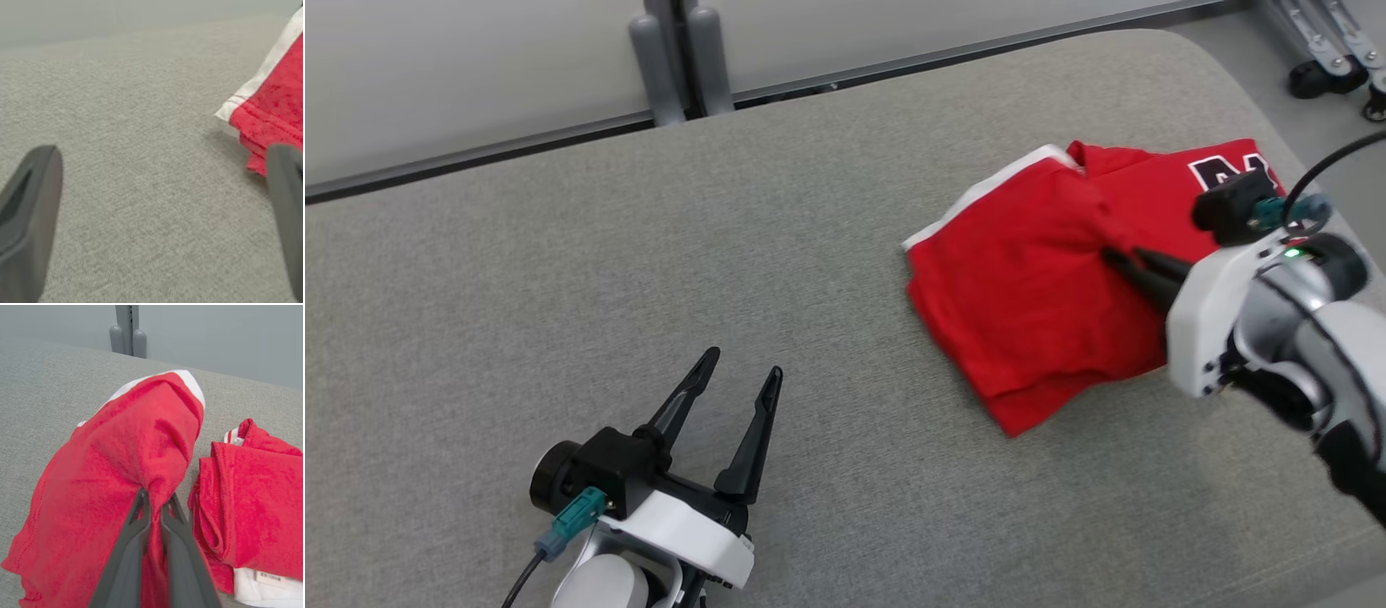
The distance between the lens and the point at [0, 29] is 73.0cm.
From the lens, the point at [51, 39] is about 79.7cm away.
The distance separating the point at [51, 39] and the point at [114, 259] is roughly 63.8cm.
